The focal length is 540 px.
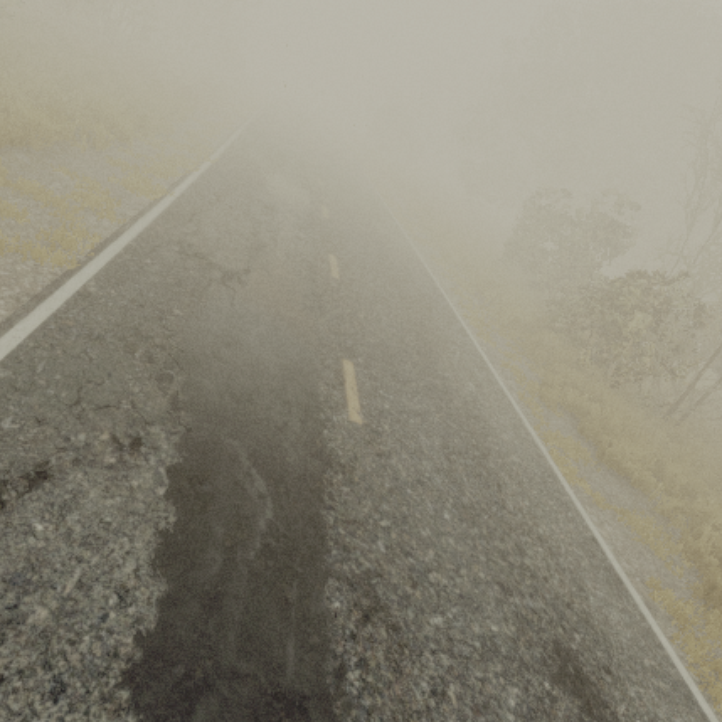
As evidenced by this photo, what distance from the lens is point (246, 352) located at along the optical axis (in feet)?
21.6

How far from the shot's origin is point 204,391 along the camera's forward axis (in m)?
5.53

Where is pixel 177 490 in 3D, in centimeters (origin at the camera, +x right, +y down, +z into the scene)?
(-147, 99, 430)

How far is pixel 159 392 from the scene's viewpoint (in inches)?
204

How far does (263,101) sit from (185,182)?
33500 millimetres

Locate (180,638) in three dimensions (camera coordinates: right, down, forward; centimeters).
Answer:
(-110, 165, 339)

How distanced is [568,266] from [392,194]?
1274 cm

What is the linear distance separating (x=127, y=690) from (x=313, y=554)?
1.71 meters

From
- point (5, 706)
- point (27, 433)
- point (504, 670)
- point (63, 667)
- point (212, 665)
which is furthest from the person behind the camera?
point (504, 670)

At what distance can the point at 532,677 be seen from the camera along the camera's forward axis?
466 centimetres

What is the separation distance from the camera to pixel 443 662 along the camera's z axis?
14.1 feet

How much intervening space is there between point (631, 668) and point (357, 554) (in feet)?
9.58

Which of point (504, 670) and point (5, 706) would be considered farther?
point (504, 670)

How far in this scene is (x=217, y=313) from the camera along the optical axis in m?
7.09

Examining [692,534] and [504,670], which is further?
[692,534]

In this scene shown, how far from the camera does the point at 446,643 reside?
175 inches

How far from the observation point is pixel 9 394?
4282 mm

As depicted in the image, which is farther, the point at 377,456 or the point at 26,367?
the point at 377,456

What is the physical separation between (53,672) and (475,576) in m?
3.61

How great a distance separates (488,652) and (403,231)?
56.7 ft

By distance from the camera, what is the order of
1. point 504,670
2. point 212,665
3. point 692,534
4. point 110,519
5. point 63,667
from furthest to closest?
point 692,534, point 504,670, point 110,519, point 212,665, point 63,667

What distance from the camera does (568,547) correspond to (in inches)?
266

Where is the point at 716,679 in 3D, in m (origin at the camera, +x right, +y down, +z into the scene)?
(3.80, 3.37, 6.49)
